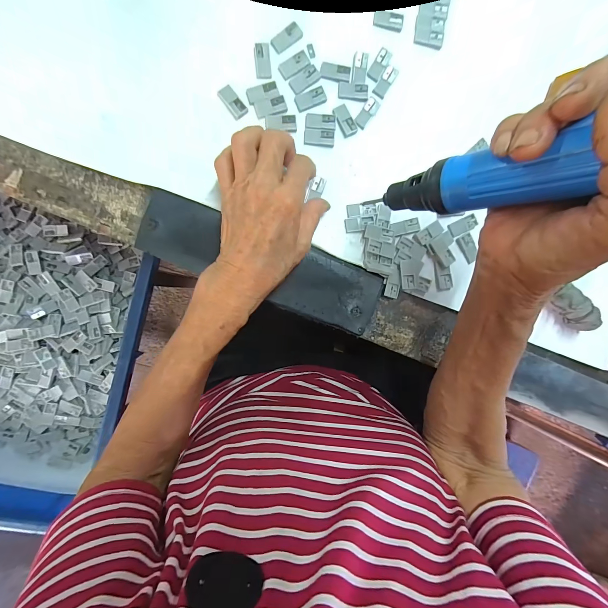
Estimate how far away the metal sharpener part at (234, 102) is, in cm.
25.8
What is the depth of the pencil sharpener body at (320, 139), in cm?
26.8
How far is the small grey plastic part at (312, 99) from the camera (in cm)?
26.6
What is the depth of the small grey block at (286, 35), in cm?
26.1
